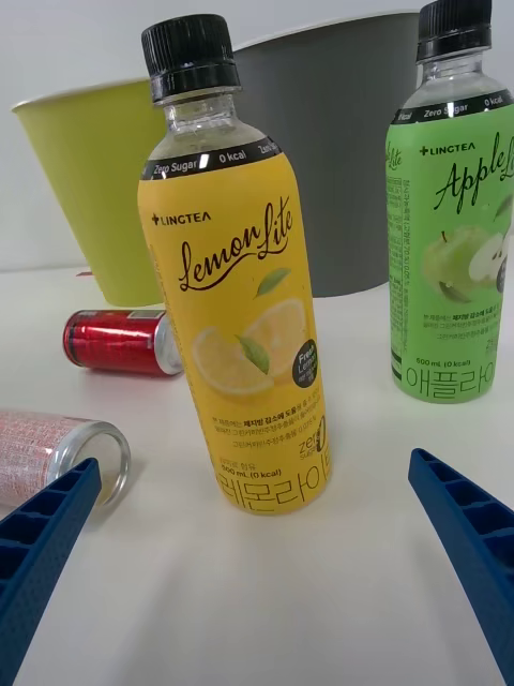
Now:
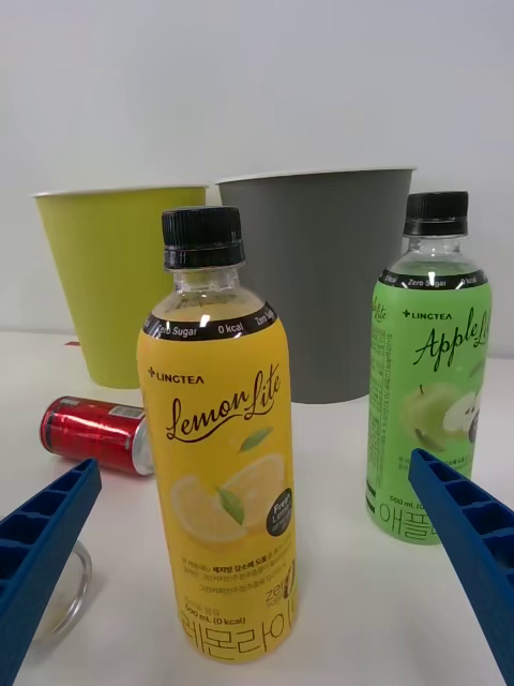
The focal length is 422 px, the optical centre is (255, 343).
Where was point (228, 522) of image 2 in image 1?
[254, 373]
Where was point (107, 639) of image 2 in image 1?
[154, 507]
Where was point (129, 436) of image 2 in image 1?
[149, 337]
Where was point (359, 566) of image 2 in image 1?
[389, 427]
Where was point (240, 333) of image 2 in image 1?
[243, 162]
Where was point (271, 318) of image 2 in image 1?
[275, 150]
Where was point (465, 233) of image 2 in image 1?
[488, 45]
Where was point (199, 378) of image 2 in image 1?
[206, 214]
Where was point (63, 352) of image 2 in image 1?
[76, 283]
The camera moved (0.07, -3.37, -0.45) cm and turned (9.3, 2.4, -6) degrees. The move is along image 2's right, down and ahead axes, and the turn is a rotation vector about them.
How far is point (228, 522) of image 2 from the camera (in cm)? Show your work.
In image 1: (254, 373)
Lens distortion: small
Without the rotation = (254, 373) rotated by (-9.3, -2.4, 6) degrees = (229, 442)
Parallax in y = 442 − 522 = -80 px
Pixels from centre = 442 − 343 = 99 px
Depth = (focal length × move down − pixels from centre × move ahead) / parallax = (422 × (-3.37) − 99 × (-0.45)) / (-80) = (-1422.14 − (-44.55)) / (-80) = -1377.59 / (-80) = 17.2 cm
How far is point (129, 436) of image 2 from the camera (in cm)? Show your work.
In image 1: (149, 337)
Lens distortion: small
Without the rotation = (149, 337) rotated by (-9.3, -2.4, 6) degrees = (127, 394)
Parallax in y = 394 − 436 = -42 px
Pixels from centre = 394 − 343 = 51 px
Depth = (focal length × move down − pixels from centre × move ahead) / parallax = (422 × (-3.37) − 51 × (-0.45)) / (-42) = (-1422.14 − (-22.95)) / (-42) = -1399.19 / (-42) = 33.3 cm
